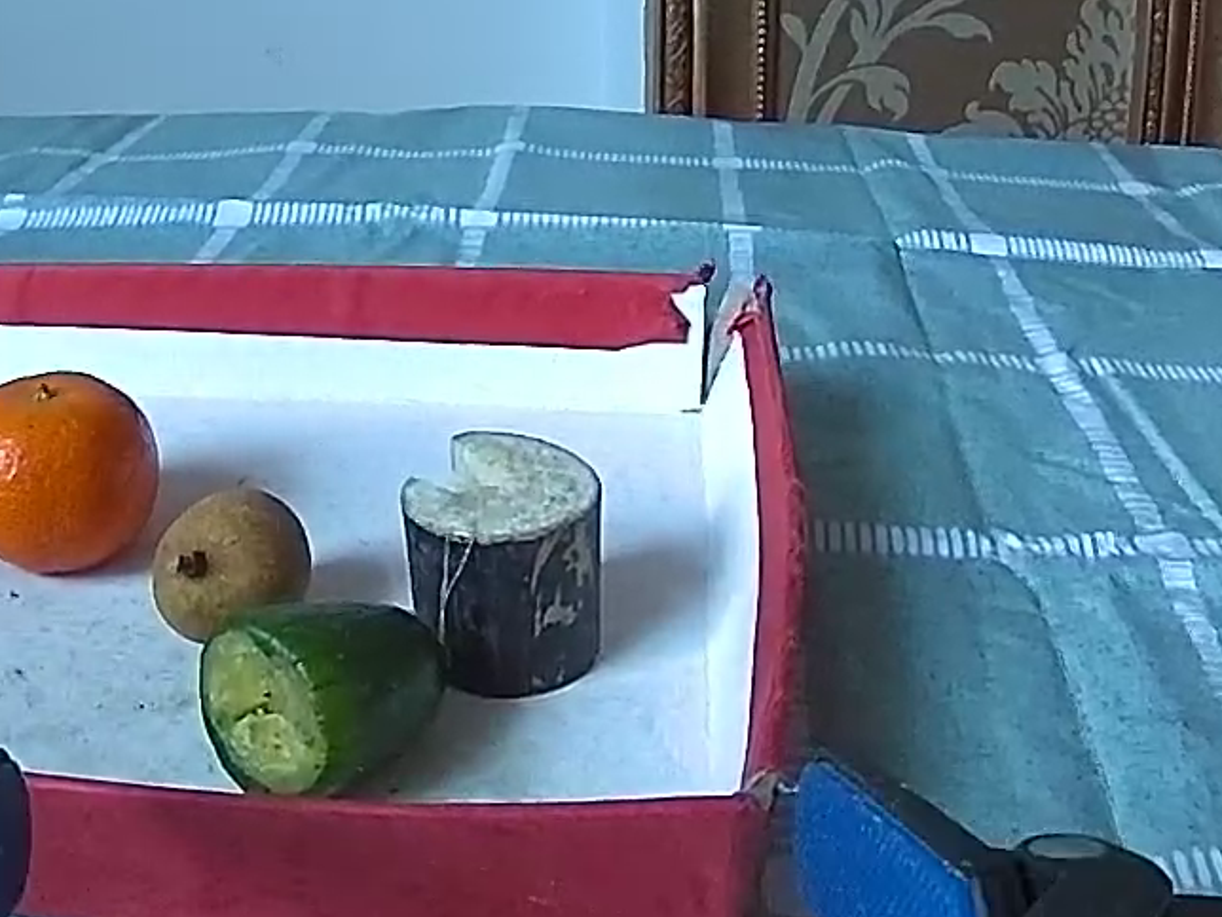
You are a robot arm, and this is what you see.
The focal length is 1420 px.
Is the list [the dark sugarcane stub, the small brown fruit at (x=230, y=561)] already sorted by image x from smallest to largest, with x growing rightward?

no

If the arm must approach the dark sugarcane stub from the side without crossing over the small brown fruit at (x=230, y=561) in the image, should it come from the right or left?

right

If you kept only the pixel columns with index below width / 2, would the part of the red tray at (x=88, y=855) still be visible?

yes

